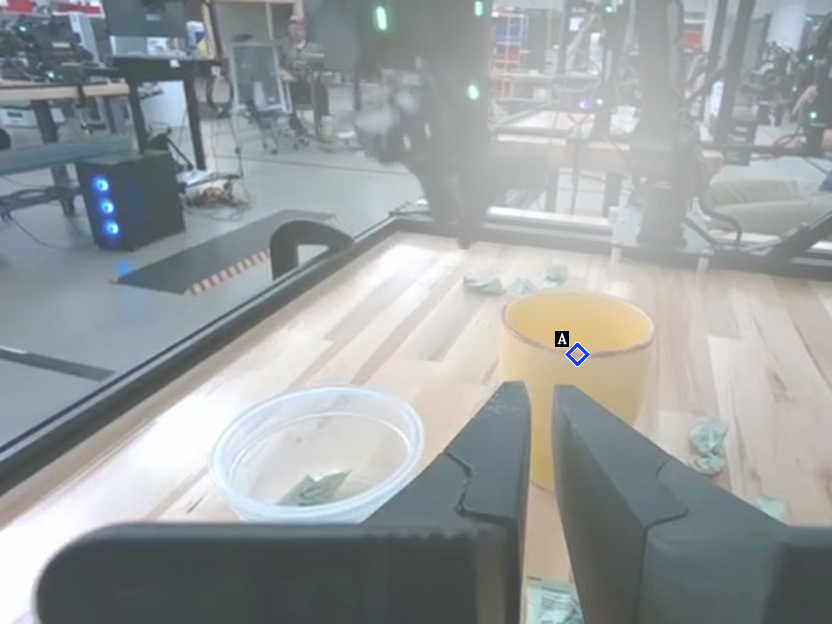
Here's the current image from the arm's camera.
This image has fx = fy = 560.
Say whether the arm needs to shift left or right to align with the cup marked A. right
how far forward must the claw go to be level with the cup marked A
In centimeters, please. 16.1 cm
